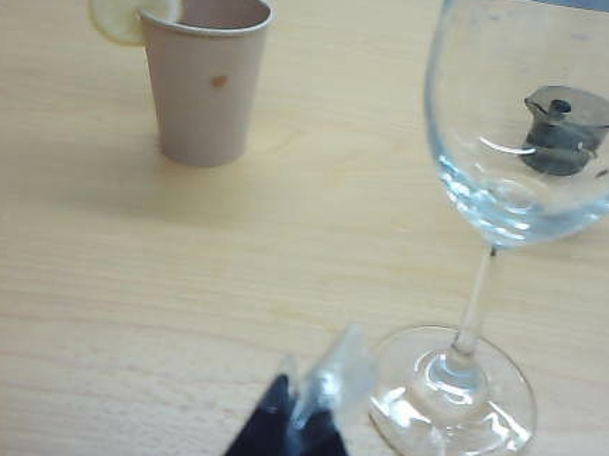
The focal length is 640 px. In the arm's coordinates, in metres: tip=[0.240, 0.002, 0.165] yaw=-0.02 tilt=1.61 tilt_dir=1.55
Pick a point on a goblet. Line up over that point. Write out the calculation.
Goblet: at (571, 87)
Spot straight below the gripper: below the image
Error right in the image ~ 0.063 m
Error up in the image ~ 0.089 m
Image right, in the arm's axes = (cos(yaw), sin(yaw)) = (cos(-0.02), sin(-0.02)) = (1.000, -0.020)
Image up, in the arm's axes = (-sin(yaw), cos(yaw)) = (0.020, 1.000)
Move = error right * image right + error up * image up = 0.063 * (1.000, -0.020) + 0.089 * (0.020, 1.000) = (0.065, 0.088) m
Goal = tip + move = (0.240, 0.002) + (0.065, 0.088) = (0.305, 0.090) m
Distance to move = sqrt(0.065**2 + 0.088**2) = 0.109 m
Lined up already (within 0.02 m)? 0.109 >= 0.02, so no
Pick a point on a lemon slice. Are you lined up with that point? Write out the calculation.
Lemon slice: at (127, 0)
Spot straight below the gripper: below the image
Error right in the image ~ -0.112 m
Error up in the image ~ 0.268 m
Image right, in the arm's axes = (cos(yaw), sin(yaw)) = (cos(-0.02), sin(-0.02)) = (1.000, -0.020)
Image up, in the arm's axes = (-sin(yaw), cos(yaw)) = (0.020, 1.000)
Move = error right * image right + error up * image up = -0.112 * (1.000, -0.020) + 0.268 * (0.020, 1.000) = (-0.107, 0.270) m
Goal = tip + move = (0.240, 0.002) + (-0.107, 0.270) = (0.133, 0.272) m
Distance to move = sqrt((-0.107)**2 + 0.270**2) = 0.290 m
Lined up (within 0.02 m)? 0.290 >= 0.02, so no
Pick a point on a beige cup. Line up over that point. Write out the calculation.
Beige cup: at (207, 75)
Spot straight below the gripper: below the image
Error right in the image ~ -0.070 m
Error up in the image ~ 0.264 m
Image right, in the arm's axes = (cos(yaw), sin(yaw)) = (cos(-0.02), sin(-0.02)) = (1.000, -0.020)
Image up, in the arm's axes = (-sin(yaw), cos(yaw)) = (0.020, 1.000)
Move = error right * image right + error up * image up = -0.070 * (1.000, -0.020) + 0.264 * (0.020, 1.000) = (-0.065, 0.265) m
Goal = tip + move = (0.240, 0.002) + (-0.065, 0.265) = (0.175, 0.267) m
Distance to move = sqrt((-0.065)**2 + 0.265**2) = 0.273 m
Lined up already (within 0.02 m)? 0.273 >= 0.02, so no
